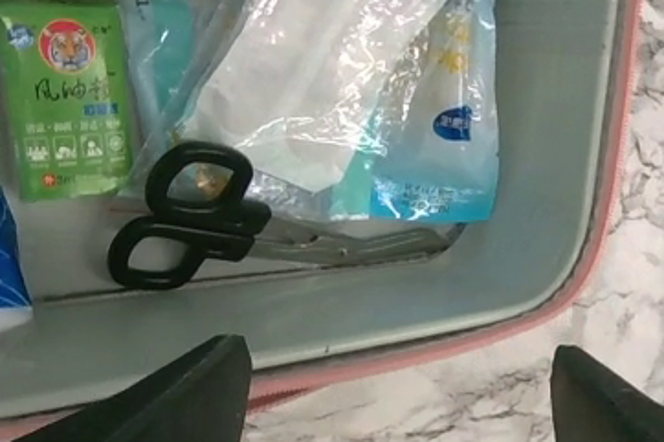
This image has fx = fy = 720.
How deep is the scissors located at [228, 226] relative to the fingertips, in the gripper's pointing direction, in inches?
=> 4
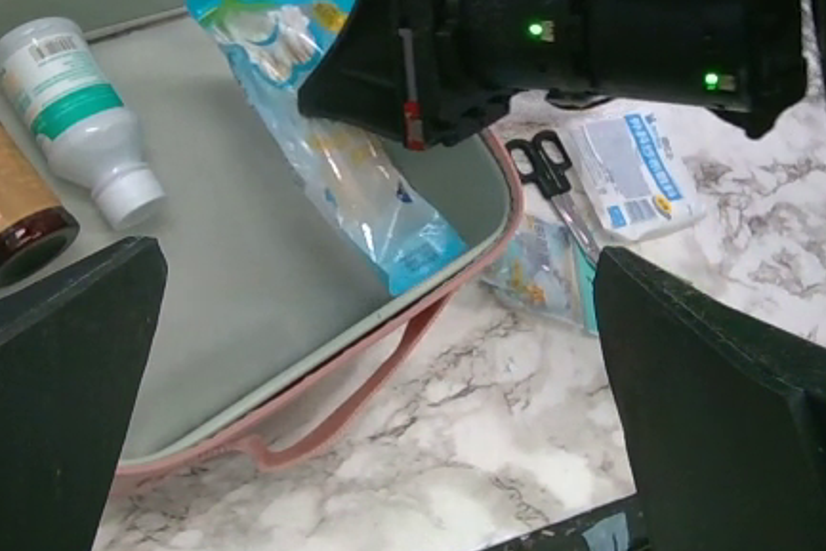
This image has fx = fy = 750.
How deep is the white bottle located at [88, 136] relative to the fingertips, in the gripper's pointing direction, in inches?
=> 6
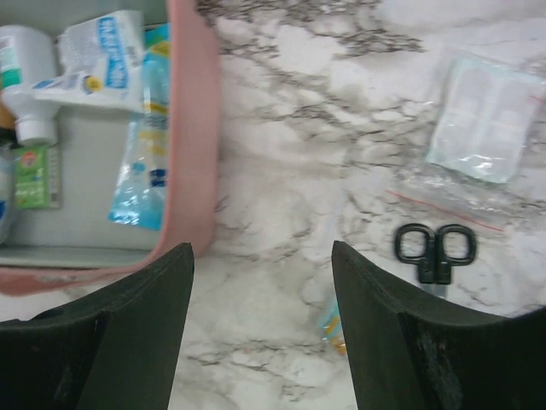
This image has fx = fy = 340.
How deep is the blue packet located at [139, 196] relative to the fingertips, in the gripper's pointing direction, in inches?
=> 5
